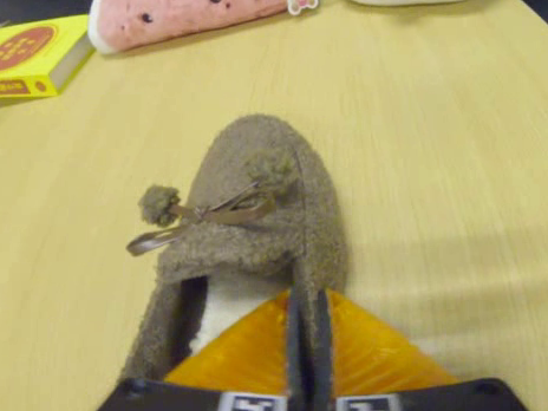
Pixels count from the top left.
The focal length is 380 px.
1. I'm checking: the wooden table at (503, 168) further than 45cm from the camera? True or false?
false
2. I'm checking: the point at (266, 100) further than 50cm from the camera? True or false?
false
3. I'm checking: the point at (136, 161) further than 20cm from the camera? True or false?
true
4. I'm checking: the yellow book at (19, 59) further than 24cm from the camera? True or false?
true
